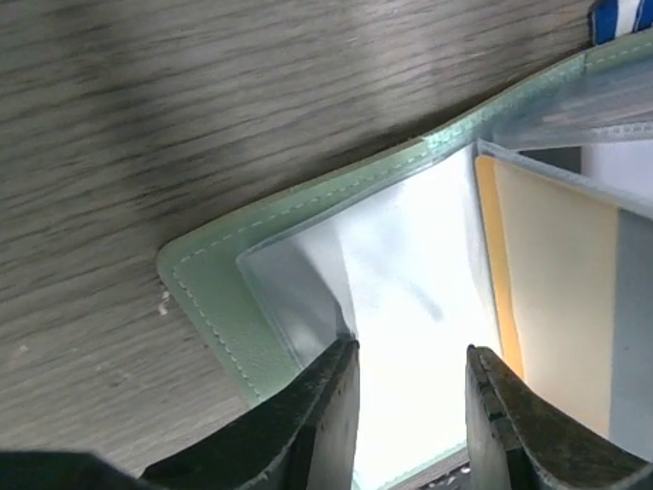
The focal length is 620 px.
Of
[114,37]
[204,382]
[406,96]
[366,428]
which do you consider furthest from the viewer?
[366,428]

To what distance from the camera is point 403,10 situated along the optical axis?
0.374ft

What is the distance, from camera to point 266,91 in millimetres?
113

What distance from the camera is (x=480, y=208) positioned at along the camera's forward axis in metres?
0.14

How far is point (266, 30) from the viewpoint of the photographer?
108mm

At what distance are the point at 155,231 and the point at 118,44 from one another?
3.4 cm

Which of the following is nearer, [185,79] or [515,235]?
[185,79]

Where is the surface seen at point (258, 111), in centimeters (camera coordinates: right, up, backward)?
(-1.2, 2.4, -11.5)

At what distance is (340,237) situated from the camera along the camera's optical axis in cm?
13.4

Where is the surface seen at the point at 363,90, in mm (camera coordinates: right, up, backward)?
(7, 29, -120)

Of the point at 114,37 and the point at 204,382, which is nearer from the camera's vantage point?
the point at 114,37

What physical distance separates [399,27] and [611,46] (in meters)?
0.05

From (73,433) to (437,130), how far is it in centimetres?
10.1

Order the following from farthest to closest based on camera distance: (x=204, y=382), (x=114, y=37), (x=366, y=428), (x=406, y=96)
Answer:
(x=366, y=428) → (x=204, y=382) → (x=406, y=96) → (x=114, y=37)

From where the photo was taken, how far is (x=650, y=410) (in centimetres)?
12.1

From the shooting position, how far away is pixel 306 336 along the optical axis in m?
0.14

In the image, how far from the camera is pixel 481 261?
149mm

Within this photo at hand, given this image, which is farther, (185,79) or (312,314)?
(312,314)

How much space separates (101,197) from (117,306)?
0.079 ft

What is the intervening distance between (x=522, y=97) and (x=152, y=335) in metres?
0.09

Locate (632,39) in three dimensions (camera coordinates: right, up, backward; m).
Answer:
(0.068, 0.046, -0.131)

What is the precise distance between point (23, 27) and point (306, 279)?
68 mm

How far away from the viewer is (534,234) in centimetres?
13.0
